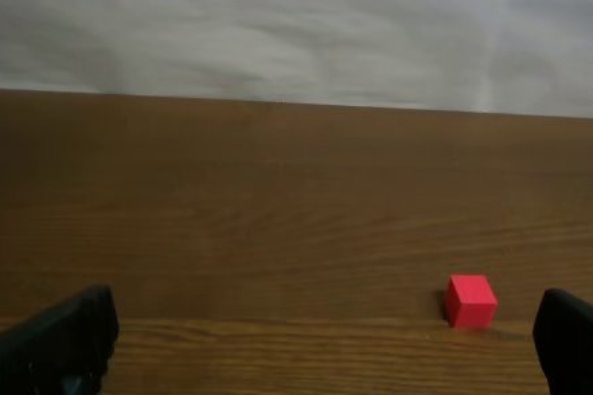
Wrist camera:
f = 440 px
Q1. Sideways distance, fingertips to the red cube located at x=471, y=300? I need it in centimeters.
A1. right by 10 centimeters

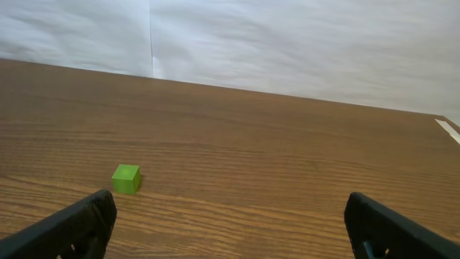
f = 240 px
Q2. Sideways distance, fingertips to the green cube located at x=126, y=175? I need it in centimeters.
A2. left by 13 centimeters

